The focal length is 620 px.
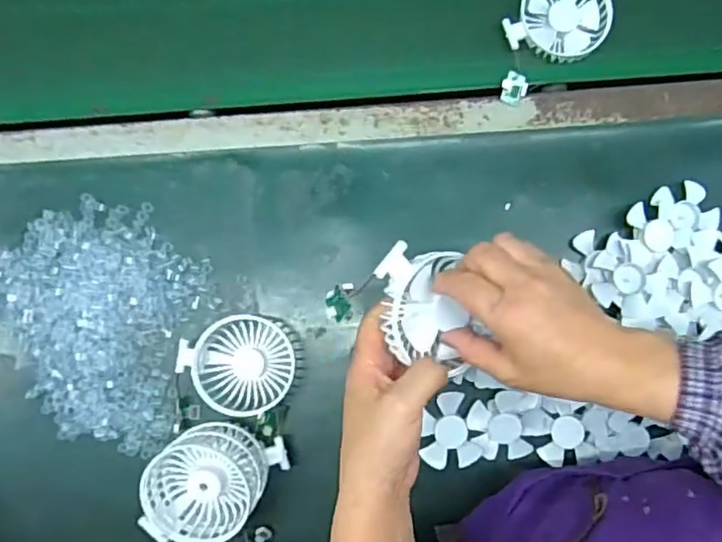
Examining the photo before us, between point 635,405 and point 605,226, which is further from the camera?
point 605,226

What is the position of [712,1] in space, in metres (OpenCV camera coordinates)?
(0.388, -0.299, 0.635)

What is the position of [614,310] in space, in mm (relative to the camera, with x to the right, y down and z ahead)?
(242, 38, 559)

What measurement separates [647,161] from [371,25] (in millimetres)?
308

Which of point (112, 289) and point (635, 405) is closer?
point (635, 405)

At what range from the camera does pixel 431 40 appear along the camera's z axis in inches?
24.52

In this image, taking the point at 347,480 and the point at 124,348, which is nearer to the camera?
the point at 347,480

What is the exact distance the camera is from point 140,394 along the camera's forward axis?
2.035 ft

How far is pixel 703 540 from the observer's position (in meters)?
0.300

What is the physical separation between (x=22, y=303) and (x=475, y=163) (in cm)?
44.3

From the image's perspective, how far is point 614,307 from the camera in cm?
55.9

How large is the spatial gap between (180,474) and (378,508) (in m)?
0.242

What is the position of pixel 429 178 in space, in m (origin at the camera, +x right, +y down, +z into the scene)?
(0.071, -0.092, 0.614)

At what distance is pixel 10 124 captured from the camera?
2.164 feet

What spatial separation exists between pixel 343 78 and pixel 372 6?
0.075 meters

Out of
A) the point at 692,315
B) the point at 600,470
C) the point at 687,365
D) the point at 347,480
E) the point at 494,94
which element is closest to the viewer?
the point at 687,365

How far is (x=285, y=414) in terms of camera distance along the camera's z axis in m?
0.612

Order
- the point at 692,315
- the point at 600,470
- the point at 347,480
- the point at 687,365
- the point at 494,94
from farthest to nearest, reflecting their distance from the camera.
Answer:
1. the point at 494,94
2. the point at 692,315
3. the point at 600,470
4. the point at 347,480
5. the point at 687,365

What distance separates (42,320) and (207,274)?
0.149 m

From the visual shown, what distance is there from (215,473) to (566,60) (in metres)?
0.513

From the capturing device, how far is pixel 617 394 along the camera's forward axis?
36.0cm

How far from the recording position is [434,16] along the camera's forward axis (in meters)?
0.619

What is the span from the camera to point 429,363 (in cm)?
40.9
